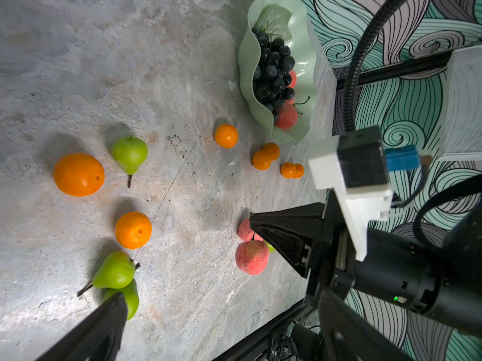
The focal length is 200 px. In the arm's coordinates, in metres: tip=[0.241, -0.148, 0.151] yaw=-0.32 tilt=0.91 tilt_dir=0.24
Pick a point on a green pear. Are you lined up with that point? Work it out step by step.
Green pear: pixel (114, 275)
Spot straight below the gripper: (107, 240)
Gap right in the picture ≈ -0.004 m
Gap up in the picture ≈ -0.022 m
Picture right, in the arm's axes = (cos(yaw), sin(yaw)) = (cos(-0.32), sin(-0.32)) = (0.949, -0.315)
Picture up, in the arm's axes = (-sin(yaw), cos(yaw)) = (0.315, 0.949)
Move = gap right × picture right + gap up × picture up = -0.004 × (0.949, -0.315) + (-0.022) × (0.315, 0.949) = (-0.011, -0.020) m
Target = tip + move = (0.241, -0.148) + (-0.011, -0.020) = (0.230, -0.168) m
Length of the move = √((-0.011)² + (-0.020)²) = 0.023 m
Lined up (within 0.02 m)? 0.023 ≥ 0.02, so no
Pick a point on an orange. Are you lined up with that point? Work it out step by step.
Orange: pixel (78, 173)
Spot straight below the gripper: (107, 240)
Gap right in the picture ≈ -0.030 m
Gap up in the picture ≈ 0.058 m
Picture right, in the arm's axes = (cos(yaw), sin(yaw)) = (cos(-0.32), sin(-0.32)) = (0.949, -0.315)
Picture up, in the arm's axes = (-sin(yaw), cos(yaw)) = (0.315, 0.949)
Move = gap right × picture right + gap up × picture up = -0.030 × (0.949, -0.315) + 0.058 × (0.315, 0.949) = (-0.010, 0.064) m
Target = tip + move = (0.241, -0.148) + (-0.010, 0.064) = (0.231, -0.084) m
Length of the move = √((-0.010)² + 0.064²) = 0.065 m
Lined up (within 0.02 m)? 0.065 ≥ 0.02, so no
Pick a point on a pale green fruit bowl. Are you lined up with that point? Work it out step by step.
Pale green fruit bowl: pixel (303, 51)
Spot straight below the gripper: (107, 240)
Gap right in the picture ≈ 0.322 m
Gap up in the picture ≈ 0.278 m
Picture right, in the arm's axes = (cos(yaw), sin(yaw)) = (cos(-0.32), sin(-0.32)) = (0.949, -0.315)
Picture up, in the arm's axes = (-sin(yaw), cos(yaw)) = (0.315, 0.949)
Move = gap right × picture right + gap up × picture up = 0.322 × (0.949, -0.315) + 0.278 × (0.315, 0.949) = (0.393, 0.162) m
Target = tip + move = (0.241, -0.148) + (0.393, 0.162) = (0.634, 0.014) m
Length of the move = √(0.393² + 0.162²) = 0.425 m
Lined up (within 0.02 m)? 0.425 ≥ 0.02, so no
